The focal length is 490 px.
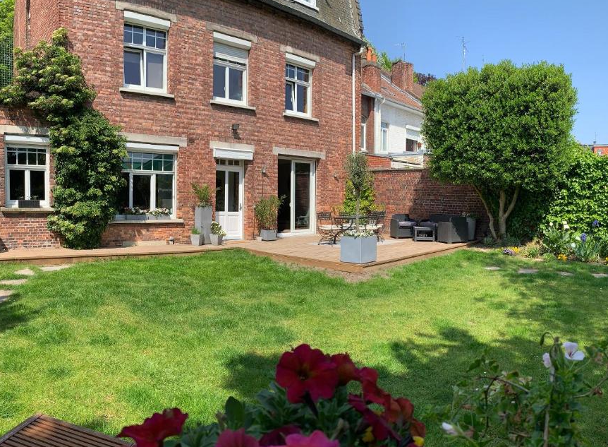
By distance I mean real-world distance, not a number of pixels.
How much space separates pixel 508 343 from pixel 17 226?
408 inches

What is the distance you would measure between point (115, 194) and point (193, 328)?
7265mm

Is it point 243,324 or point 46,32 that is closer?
point 243,324

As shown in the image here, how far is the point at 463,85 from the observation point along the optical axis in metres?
12.5

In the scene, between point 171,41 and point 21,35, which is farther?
point 21,35

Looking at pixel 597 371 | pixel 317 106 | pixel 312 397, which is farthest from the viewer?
pixel 317 106

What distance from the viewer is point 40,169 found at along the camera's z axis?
11.1 m

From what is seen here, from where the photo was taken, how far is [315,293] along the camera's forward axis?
24.6 feet

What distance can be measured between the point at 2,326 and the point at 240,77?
10562 mm

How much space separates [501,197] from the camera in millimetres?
13166

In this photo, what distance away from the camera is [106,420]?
10.4ft

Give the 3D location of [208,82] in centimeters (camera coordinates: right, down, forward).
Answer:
(-258, -377, 1316)

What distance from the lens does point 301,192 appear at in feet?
52.2

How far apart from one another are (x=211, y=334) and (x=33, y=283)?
3.89 m

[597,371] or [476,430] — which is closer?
[476,430]

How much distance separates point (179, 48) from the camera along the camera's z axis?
41.5ft

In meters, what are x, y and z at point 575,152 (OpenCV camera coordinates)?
(6.86, -1.79, 12.56)

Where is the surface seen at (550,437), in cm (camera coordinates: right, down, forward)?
(65, 57, 129)

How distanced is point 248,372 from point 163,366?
75 centimetres

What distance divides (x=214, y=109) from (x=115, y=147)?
3.07m

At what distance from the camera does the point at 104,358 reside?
4333mm

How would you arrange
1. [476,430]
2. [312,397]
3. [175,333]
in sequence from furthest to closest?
[175,333] > [476,430] > [312,397]

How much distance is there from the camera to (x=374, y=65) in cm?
1949
